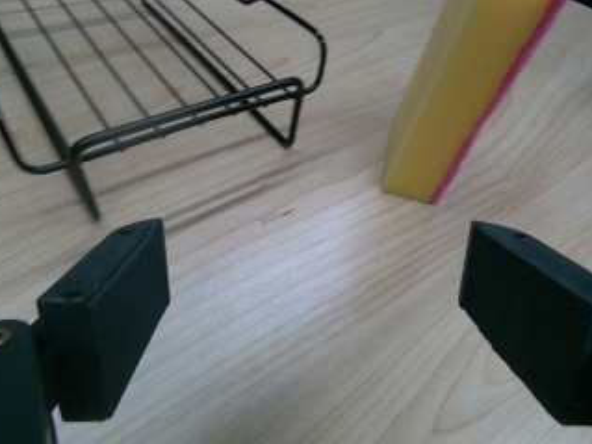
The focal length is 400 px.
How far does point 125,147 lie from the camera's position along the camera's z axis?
6.17 inches

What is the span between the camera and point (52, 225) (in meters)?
0.171

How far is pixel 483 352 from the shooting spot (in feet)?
0.551

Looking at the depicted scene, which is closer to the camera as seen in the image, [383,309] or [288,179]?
[383,309]

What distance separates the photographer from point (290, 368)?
0.493 ft

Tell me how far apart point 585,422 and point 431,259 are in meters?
0.127

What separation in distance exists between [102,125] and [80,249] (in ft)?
0.271

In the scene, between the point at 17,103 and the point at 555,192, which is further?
the point at 555,192

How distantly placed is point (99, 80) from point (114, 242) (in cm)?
19.9

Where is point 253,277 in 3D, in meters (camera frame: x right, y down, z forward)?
(-0.018, 0.024, 0.172)

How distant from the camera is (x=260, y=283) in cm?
17.1

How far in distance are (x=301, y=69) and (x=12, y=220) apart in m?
0.199

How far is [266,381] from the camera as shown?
0.479 ft

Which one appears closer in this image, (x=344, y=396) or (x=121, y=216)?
(x=344, y=396)

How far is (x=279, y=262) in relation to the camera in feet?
0.585

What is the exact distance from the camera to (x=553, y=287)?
72mm

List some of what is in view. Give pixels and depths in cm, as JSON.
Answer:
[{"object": "sponge", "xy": [464, 86], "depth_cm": 16.3}]

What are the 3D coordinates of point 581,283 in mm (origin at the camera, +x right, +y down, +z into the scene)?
(48, 10, 70)
